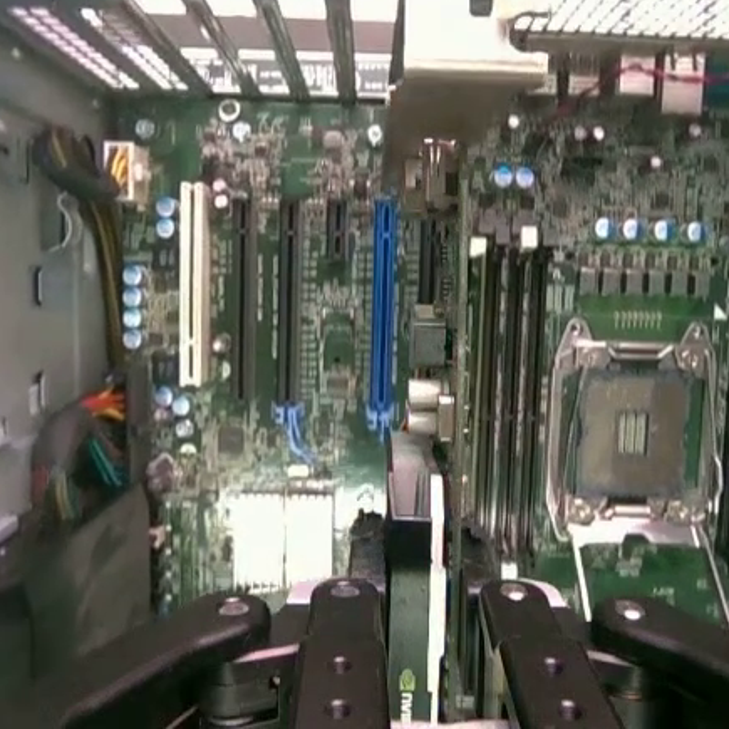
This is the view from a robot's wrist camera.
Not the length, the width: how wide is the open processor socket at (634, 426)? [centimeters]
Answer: Looks like 7.8 cm.
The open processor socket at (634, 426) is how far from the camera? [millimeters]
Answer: It's roughly 302 mm from the lens.
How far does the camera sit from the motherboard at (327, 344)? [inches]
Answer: Close to 11.6 in.
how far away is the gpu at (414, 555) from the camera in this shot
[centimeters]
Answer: I'd estimate 12.6 cm.
